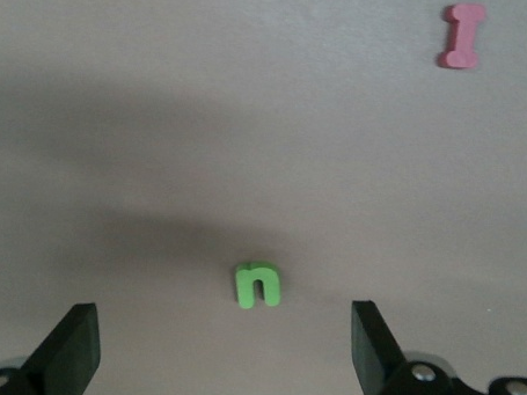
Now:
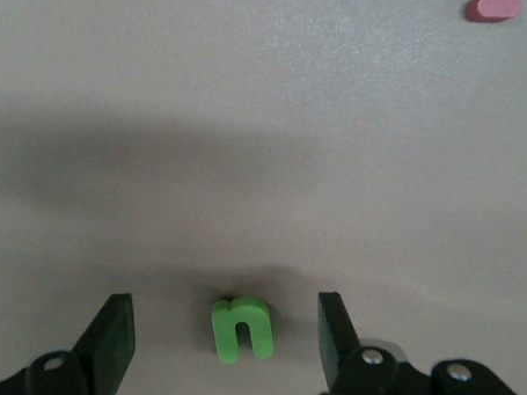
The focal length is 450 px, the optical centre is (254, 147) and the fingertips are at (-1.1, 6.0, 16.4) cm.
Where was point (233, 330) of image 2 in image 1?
[251, 285]
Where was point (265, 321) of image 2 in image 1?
[275, 278]
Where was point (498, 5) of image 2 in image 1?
[462, 58]
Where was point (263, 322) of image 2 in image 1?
[274, 279]
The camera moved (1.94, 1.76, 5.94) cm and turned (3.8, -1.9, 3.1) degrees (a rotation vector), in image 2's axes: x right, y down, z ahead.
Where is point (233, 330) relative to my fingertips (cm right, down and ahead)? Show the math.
Match in image 1: (251, 285)
Lens distortion: small
Corrected for the turn = (251, 285) rotated by (-3.8, 1.9, -3.1) degrees = (274, 318)
Disparity in x = 274 - 233 = 41 px
Pixels from centre = 274 - 254 = 20 px
Depth = (focal length × move right - pixels from centre × move ahead) / disparity = (450 × 1.94 - 20 × 5.94) / 41 = (873 - 118.8) / 41 = 754.2 / 41 = 18.4 cm
Right of the camera = (x - centre x) × depth / focal length = (233 - 254) × 18.4 / 450 = -0.9 cm
Down from the camera = (y - centre y) × depth / focal length = (330 - 147) × 18.4 / 450 = 7.5 cm
Offset = (right, down, depth) - fingertips = (-0.9, 7.5, 18.4) - (-1.1, 6.0, 16.4) = (0.2, 1.5, 2.0) cm
Is that point where the fingertips would close? no
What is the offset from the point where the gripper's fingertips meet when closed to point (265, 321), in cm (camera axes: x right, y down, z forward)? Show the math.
Match in image 1: (275, 278)
Lens distortion: small
Corrected for the turn = (275, 278) rotated by (-3.8, 1.9, -3.1) degrees = (299, 310)
Disparity in x = 299 - 265 = 34 px
Pixels from centre = 299 - 254 = 45 px
Depth = (focal length × move right - pixels from centre × move ahead) / disparity = (450 × 1.94 - 45 × 5.94) / 34 = (873 - 267.3) / 34 = 605.7 / 34 = 17.8 cm
Right of the camera = (x - centre x) × depth / focal length = (265 - 254) × 17.8 / 450 = 0.4 cm
Down from the camera = (y - centre y) × depth / focal length = (321 - 147) × 17.8 / 450 = 6.9 cm
Offset = (right, down, depth) - fingertips = (0.4, 6.9, 17.8) - (-1.1, 6.0, 16.4) = (1.5, 0.9, 1.4) cm
Is that point where the fingertips would close? maybe
